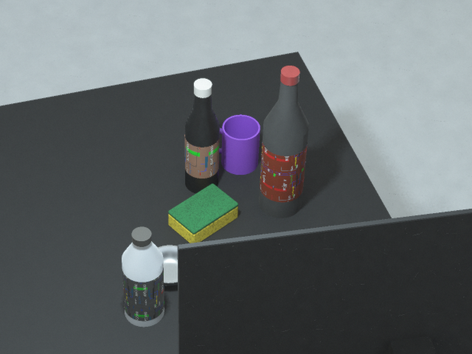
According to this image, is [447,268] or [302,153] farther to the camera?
[302,153]

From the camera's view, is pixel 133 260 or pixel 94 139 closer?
pixel 133 260

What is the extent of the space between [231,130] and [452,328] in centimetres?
73.0

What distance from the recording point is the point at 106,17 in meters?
3.658

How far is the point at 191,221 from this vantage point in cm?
206.2

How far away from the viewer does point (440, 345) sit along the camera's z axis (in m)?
1.615

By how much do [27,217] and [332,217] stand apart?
533mm

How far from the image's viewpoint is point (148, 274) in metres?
1.855

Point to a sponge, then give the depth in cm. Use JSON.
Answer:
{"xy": [203, 214], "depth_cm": 207.5}

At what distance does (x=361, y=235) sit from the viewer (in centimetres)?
142.6

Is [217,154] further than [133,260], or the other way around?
[217,154]

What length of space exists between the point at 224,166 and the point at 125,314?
37.8cm

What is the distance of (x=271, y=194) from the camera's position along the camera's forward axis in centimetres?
208.7

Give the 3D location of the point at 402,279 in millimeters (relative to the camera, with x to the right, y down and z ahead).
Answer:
(206, 127, 1500)

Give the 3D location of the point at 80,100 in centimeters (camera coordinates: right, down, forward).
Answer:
(-29.8, -14.7, 232.9)

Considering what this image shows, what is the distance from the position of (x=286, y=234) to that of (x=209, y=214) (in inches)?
26.82

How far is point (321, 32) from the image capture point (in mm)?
3637

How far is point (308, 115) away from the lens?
231.7cm

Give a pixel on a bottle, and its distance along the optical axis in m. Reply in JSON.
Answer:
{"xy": [201, 140], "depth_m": 2.066}
